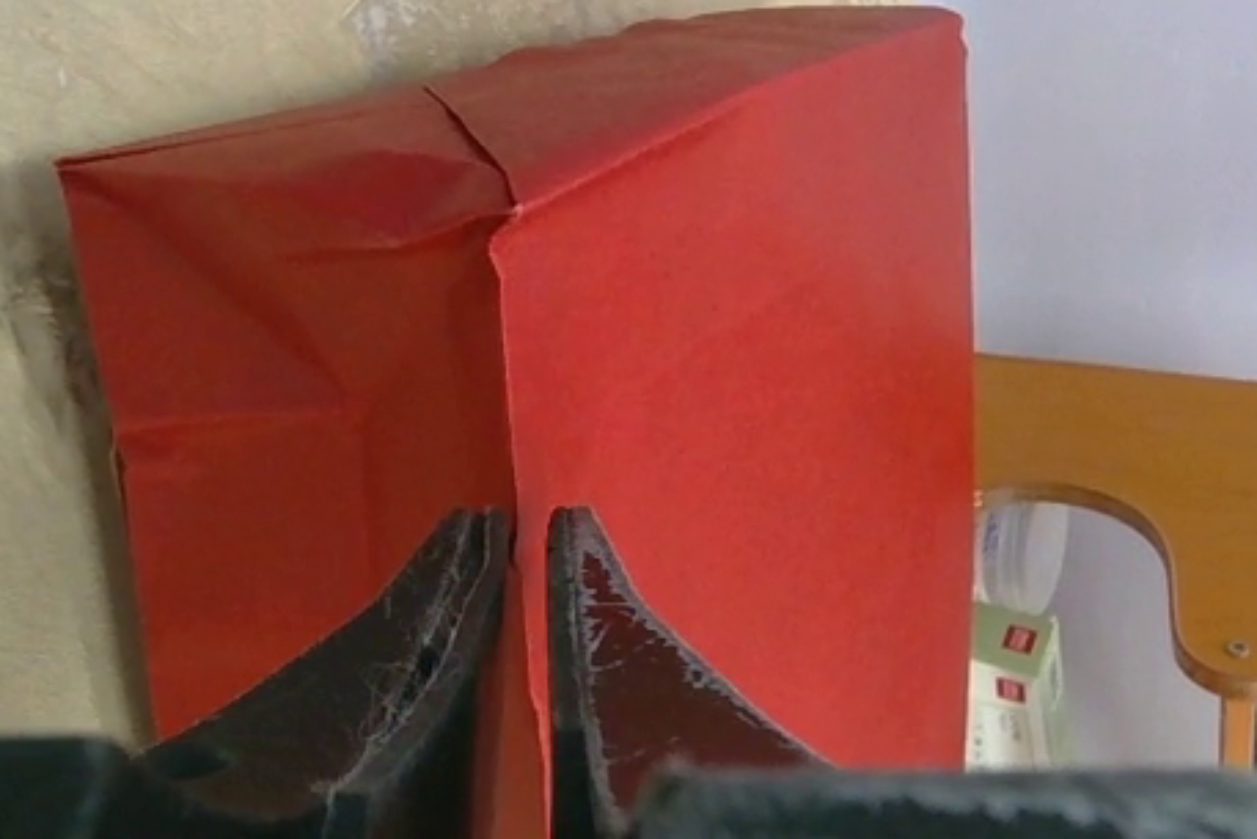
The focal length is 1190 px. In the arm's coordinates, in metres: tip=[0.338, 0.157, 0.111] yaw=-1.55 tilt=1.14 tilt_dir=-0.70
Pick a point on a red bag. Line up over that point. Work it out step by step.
Red bag: pixel (573, 279)
Going straight down, the gripper lands at: (245, 472)
Gap right in the image ≈ 0.020 m
Gap up in the image ≈ 0.030 m
Image right, in the arm's axes = (cos(yaw), sin(yaw)) = (cos(-1.55), sin(-1.55)) = (0.021, -1.000)
Image up, in the arm's axes = (-sin(yaw), cos(yaw)) = (1.000, 0.021)
Move = gap right * image right + gap up * image up = 0.020 * (0.021, -1.000) + 0.030 * (1.000, 0.021) = (0.030, -0.019) m
Target = tip + move = (0.338, 0.157) + (0.030, -0.019) = (0.368, 0.138) m
Length of the move = sqrt(0.030^2 + (-0.019)^2) = 0.036 m
Lined up to begin with (within 0.02 m)? 0.036 >= 0.02, so no
